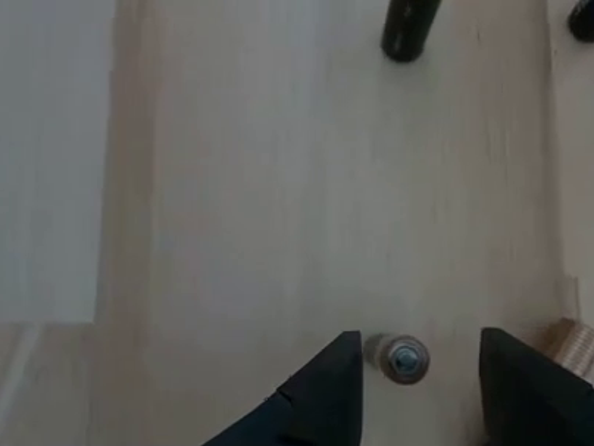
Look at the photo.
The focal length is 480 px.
Estimate the camera's range to the upright battery seen at (405, 358). Use centimeters. about 9.8 centimetres
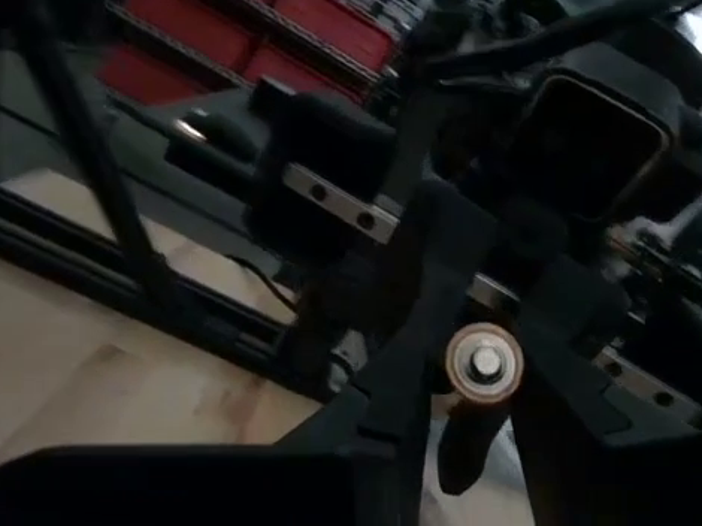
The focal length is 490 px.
Estimate the camera's range to the pale round terminal seen at (484, 363). Use centimeters. about 9.0 centimetres
